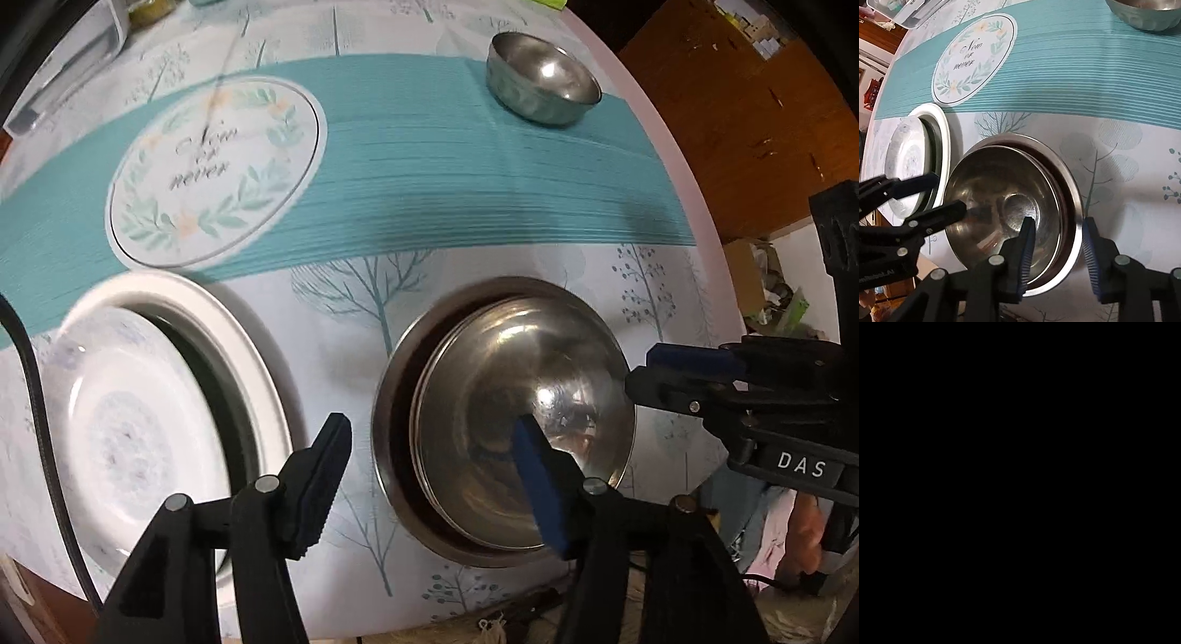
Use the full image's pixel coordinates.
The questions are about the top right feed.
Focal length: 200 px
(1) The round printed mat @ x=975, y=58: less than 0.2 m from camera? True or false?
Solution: False.
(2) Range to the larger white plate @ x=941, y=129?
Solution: 0.283 m.
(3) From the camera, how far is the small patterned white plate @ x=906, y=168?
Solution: 0.336 m.
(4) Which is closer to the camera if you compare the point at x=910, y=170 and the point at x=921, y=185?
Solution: The point at x=921, y=185.
